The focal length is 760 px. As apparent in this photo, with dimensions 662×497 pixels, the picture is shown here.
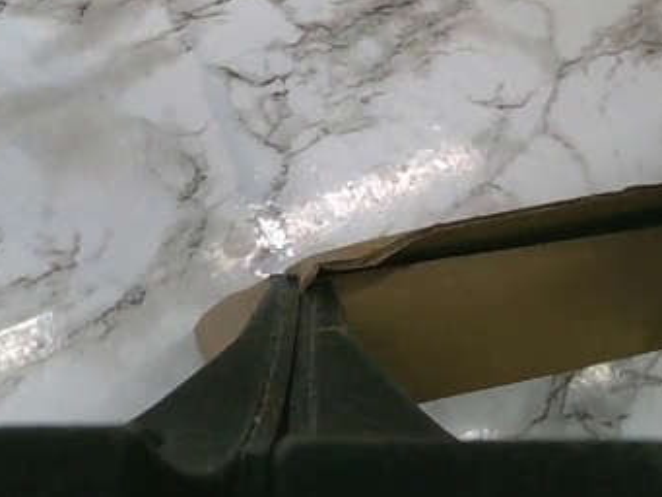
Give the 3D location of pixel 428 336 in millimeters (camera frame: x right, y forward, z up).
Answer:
(20, 160, -18)

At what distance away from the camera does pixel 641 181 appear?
1.158 ft

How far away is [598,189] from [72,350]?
23.5 cm

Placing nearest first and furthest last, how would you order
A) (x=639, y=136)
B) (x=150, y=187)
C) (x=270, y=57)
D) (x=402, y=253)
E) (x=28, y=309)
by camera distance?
(x=402, y=253) < (x=28, y=309) < (x=150, y=187) < (x=270, y=57) < (x=639, y=136)

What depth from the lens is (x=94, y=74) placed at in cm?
29.3

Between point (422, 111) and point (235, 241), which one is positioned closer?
point (235, 241)

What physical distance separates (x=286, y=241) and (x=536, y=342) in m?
0.148

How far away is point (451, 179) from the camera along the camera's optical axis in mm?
327

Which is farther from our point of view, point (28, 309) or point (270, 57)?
point (270, 57)

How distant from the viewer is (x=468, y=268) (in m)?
0.163

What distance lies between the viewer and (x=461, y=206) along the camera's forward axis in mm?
325

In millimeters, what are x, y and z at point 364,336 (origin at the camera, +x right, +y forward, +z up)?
(7, 154, -18)

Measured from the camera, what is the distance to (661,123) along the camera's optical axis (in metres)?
0.364

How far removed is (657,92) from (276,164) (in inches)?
7.77

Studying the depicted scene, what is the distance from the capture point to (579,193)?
343mm

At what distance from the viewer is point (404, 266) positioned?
0.158 meters

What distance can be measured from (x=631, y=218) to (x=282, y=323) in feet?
0.357

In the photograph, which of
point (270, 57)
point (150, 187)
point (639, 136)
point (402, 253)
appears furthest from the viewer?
point (639, 136)

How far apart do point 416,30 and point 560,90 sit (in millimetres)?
74

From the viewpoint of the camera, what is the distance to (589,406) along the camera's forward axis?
12.65 inches

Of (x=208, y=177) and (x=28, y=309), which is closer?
(x=28, y=309)

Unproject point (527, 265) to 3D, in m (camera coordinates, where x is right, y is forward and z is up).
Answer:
(0.043, 0.168, -0.004)

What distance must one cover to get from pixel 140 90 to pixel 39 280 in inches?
3.27
